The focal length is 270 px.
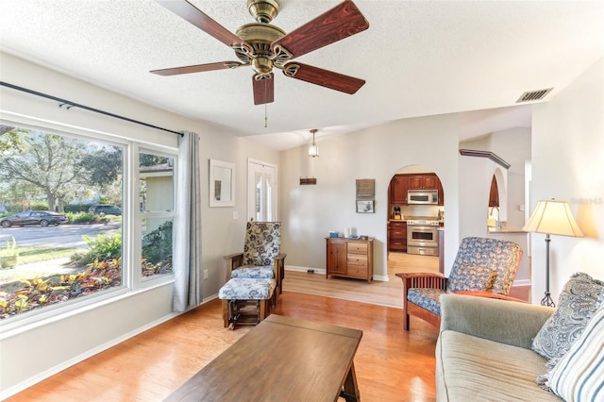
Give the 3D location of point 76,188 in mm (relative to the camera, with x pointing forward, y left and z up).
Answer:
(2398, 2026, 115)

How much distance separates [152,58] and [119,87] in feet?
2.56

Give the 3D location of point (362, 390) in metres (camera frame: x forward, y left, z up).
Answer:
(1.94, -0.44, -1.38)

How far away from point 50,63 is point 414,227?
7.49 meters

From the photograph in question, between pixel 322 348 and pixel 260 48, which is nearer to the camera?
pixel 260 48

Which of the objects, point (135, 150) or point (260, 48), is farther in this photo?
point (135, 150)

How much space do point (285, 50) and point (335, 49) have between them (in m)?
0.70

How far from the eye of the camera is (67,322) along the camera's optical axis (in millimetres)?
2223

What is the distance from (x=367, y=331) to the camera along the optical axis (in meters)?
2.85

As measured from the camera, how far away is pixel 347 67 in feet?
6.73

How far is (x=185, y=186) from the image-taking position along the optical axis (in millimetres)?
3152

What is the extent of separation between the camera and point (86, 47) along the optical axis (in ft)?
5.90

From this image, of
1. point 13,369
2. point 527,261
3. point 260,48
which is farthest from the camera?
point 527,261

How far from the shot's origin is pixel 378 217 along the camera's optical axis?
4875 millimetres

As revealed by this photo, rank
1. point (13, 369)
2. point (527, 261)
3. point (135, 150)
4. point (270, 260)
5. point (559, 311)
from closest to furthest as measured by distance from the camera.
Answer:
1. point (559, 311)
2. point (13, 369)
3. point (135, 150)
4. point (270, 260)
5. point (527, 261)

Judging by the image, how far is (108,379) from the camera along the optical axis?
205cm

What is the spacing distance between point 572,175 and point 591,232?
55cm

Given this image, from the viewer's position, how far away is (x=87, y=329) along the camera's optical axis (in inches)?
92.7

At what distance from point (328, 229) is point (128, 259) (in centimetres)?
345

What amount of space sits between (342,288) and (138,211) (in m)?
3.12

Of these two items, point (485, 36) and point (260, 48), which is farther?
point (485, 36)

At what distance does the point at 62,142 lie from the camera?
2.29m

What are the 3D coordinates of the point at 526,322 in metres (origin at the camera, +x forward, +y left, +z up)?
(1.72, -1.45, -0.78)
